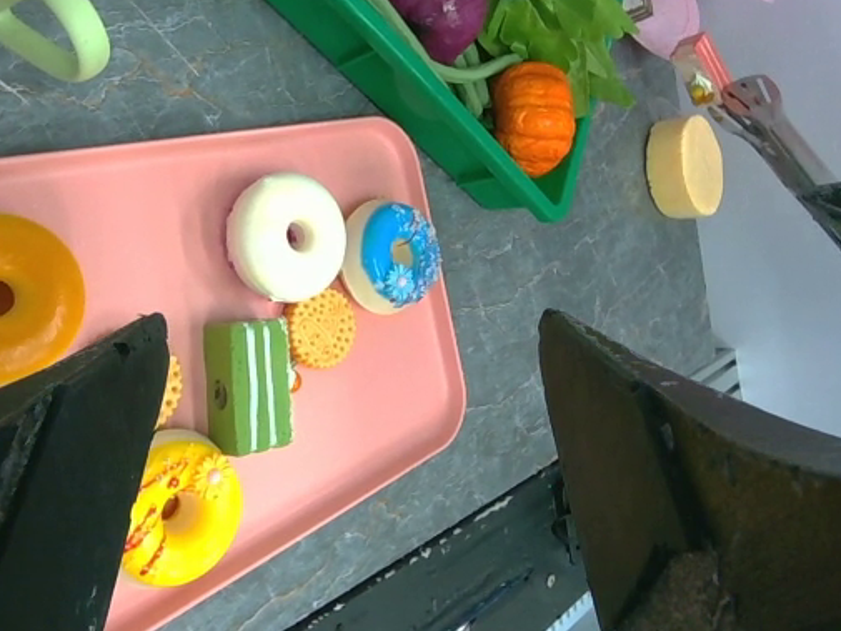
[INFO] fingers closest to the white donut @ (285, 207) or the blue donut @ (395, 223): The white donut.
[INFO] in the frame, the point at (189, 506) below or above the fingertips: Below.
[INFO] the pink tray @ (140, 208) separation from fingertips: 20.2 cm.
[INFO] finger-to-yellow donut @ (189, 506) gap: 19.9 cm.
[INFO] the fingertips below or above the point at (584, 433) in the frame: Above.
